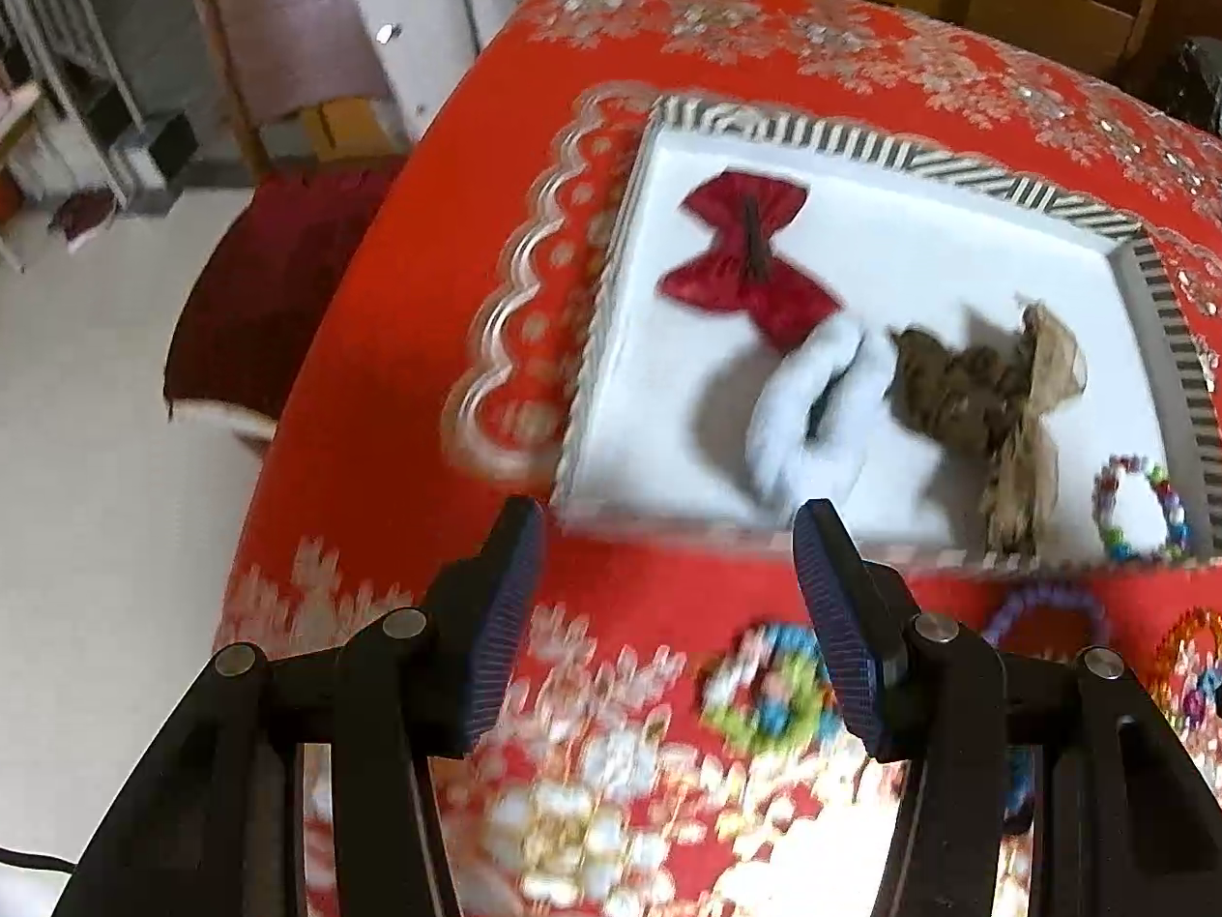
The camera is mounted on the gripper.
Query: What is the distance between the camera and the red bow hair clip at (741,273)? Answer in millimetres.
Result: approximately 265 mm
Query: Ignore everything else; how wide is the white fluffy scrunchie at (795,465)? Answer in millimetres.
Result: approximately 40 mm
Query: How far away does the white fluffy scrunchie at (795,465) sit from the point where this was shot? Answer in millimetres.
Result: approximately 184 mm
